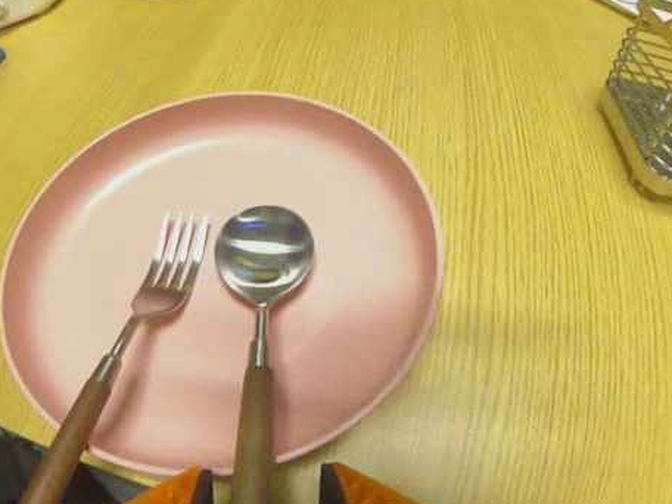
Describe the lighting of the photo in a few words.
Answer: Bright, with a yellowish cast
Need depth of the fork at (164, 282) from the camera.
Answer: 21.7 cm
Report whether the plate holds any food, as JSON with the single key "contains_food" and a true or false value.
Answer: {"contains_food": false}
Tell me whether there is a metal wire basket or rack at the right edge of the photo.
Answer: Yes, part of a metal wire basket or rack is visible at the right edge.
